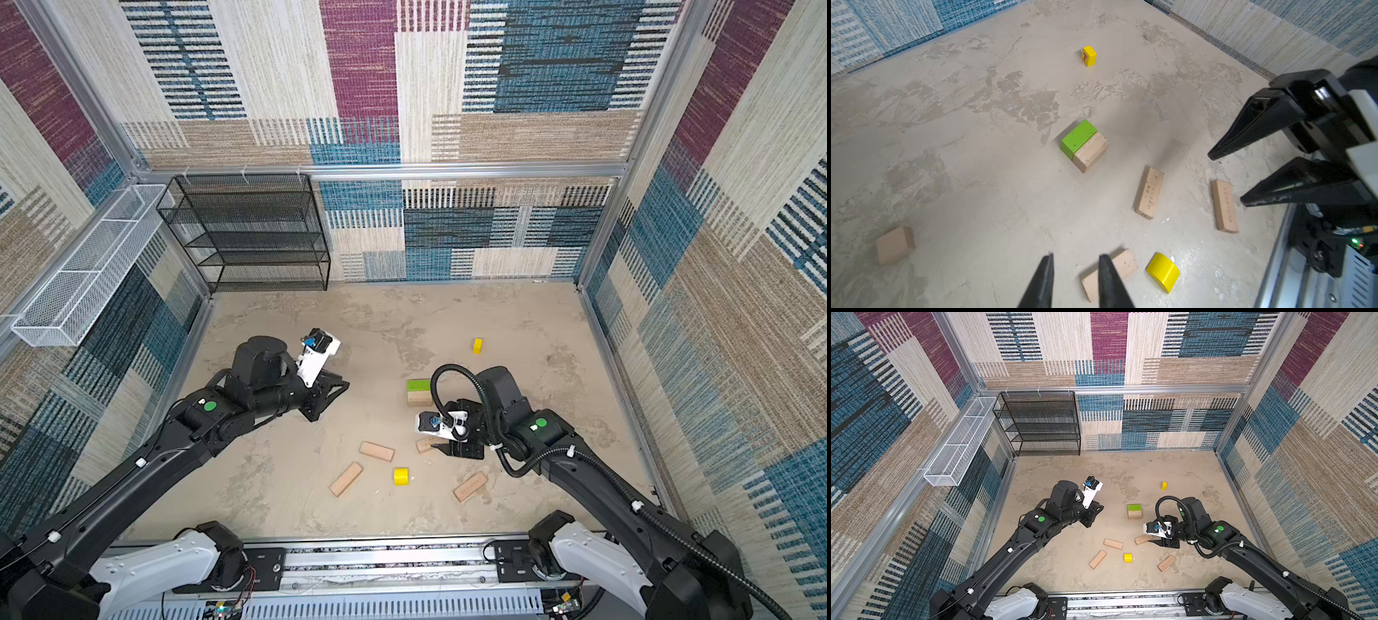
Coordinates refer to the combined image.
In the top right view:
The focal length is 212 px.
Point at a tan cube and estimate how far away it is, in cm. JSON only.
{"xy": [894, 244], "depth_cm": 25.8}
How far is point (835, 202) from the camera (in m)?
0.290
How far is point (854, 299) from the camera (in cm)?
24.4
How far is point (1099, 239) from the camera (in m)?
0.307
